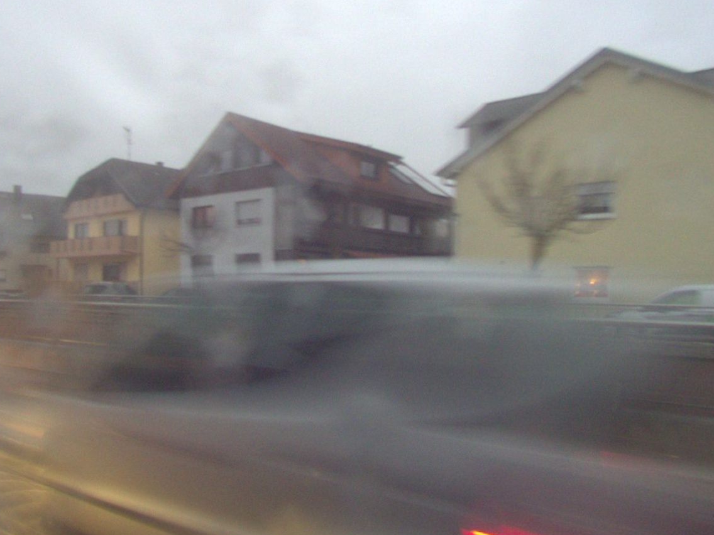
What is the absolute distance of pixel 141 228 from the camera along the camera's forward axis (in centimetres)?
3790

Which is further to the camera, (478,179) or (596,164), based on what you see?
(478,179)

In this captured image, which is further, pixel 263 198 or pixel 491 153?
pixel 263 198

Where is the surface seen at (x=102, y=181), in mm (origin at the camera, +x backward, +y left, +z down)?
(-39153, 16613, -5524)

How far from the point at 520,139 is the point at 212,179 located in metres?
17.0

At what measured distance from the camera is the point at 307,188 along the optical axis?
29.7 m

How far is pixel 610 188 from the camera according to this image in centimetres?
2269

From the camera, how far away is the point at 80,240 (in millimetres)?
42841

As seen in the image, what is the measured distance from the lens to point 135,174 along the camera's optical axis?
137 feet

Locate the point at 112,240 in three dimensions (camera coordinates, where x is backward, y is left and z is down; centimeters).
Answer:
(-4039, 1652, -177)

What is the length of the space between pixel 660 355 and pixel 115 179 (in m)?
41.4

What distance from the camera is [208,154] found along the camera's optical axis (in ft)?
111

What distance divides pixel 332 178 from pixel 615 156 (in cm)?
1416

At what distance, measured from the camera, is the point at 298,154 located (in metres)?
33.9

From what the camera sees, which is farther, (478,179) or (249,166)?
(249,166)

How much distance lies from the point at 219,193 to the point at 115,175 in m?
10.8

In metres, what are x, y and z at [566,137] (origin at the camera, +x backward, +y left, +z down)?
(-23.51, -7.23, -4.47)

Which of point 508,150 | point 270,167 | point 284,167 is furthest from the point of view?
point 270,167

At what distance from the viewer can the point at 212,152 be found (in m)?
33.7

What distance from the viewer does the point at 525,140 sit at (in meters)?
24.3

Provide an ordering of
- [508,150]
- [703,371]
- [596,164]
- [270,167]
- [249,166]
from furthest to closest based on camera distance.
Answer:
[270,167] → [249,166] → [508,150] → [596,164] → [703,371]

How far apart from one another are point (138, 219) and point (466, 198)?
21.8 meters

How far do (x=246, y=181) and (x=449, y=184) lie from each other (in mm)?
11265
